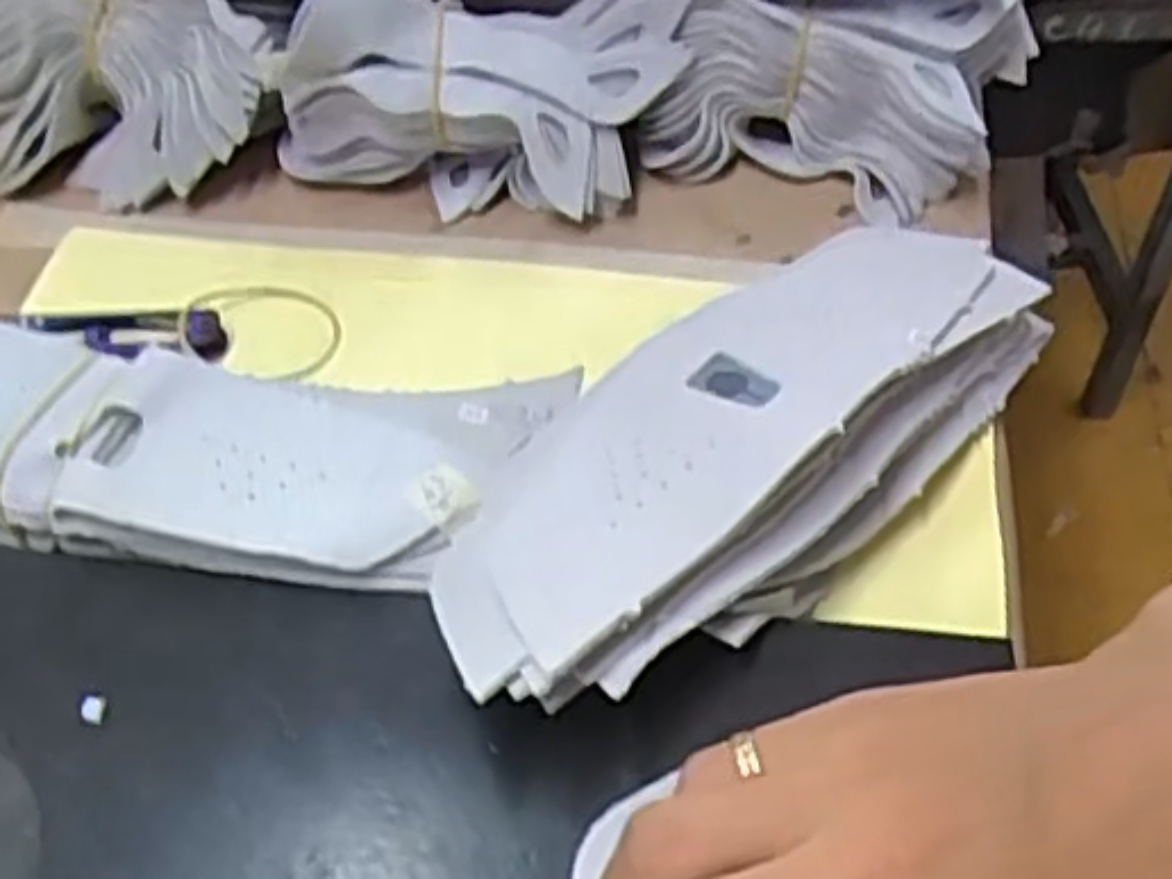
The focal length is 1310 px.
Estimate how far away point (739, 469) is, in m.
0.337
